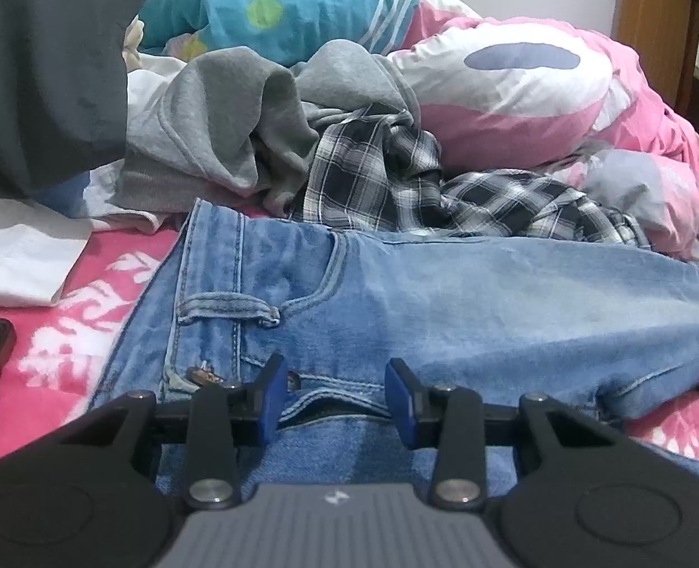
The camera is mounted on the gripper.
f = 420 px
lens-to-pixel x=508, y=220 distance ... 38 cm
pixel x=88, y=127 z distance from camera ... 20 cm
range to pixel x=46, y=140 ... 19 cm
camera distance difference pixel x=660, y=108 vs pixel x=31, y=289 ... 56 cm
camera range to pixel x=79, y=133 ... 19 cm
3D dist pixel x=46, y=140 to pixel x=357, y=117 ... 28 cm
